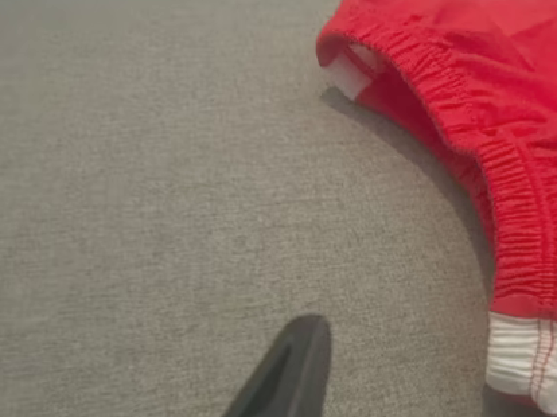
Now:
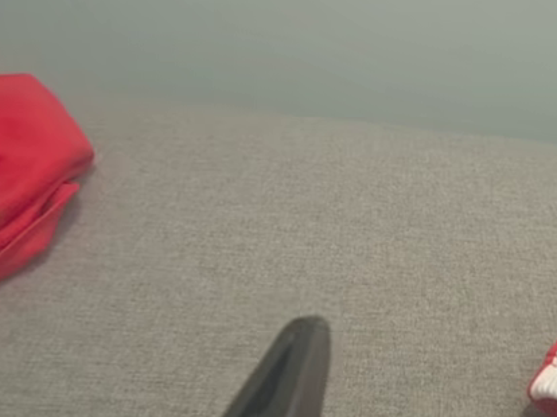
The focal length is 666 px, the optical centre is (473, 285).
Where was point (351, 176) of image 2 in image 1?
[126, 20]
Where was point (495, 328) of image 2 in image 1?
[268, 108]
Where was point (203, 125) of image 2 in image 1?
out of view
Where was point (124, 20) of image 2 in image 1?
out of view
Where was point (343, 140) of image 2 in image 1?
out of view
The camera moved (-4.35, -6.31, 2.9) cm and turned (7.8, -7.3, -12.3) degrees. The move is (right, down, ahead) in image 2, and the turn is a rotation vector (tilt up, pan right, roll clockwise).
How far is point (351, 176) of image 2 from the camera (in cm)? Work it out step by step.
Same point in image 1: (126, 20)
Lens distortion: too large to triangulate
Depth by eye ≈ 35.0 cm
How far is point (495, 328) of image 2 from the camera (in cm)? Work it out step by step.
Same point in image 1: (268, 108)
Lens distortion: small
With the camera's turn undone = (268, 108) rotated by (-7.8, 7.3, 12.3) degrees = (392, 177)
Shift in y = 177 - 328 = -151 px
Pixels from centre = 177 - 285 = -108 px
Depth = (focal length × move down - pixels from centre × move ahead) / shift = (666 × (-6.31) - (-108) × 2.9) / (-151) = (-4202.46 - (-313.2)) / (-151) = -3889.26 / (-151) = 25.8 cm
